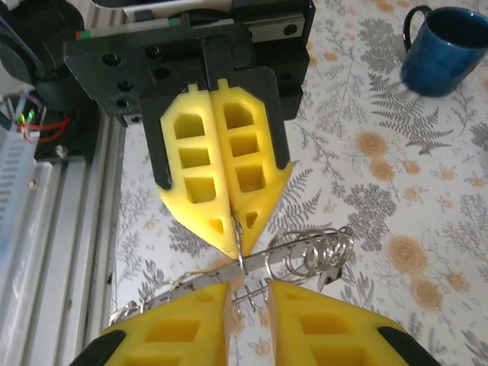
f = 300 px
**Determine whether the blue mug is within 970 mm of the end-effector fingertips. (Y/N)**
Y

